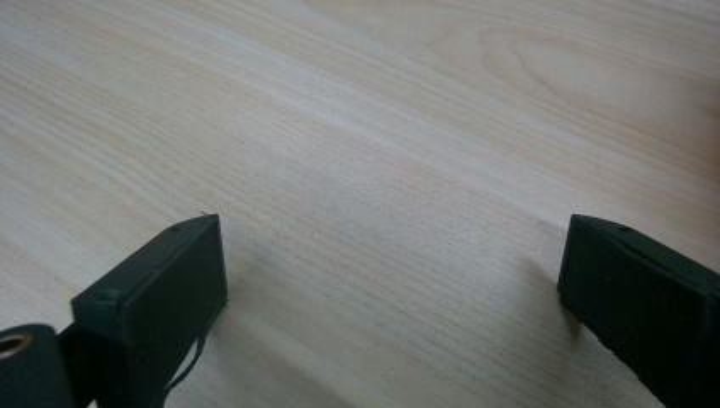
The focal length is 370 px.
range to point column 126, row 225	11.0 centimeters
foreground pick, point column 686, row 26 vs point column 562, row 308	Point column 562, row 308
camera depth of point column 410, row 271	10.3 centimeters
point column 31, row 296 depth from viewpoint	10.0 centimeters
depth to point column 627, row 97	13.2 centimeters
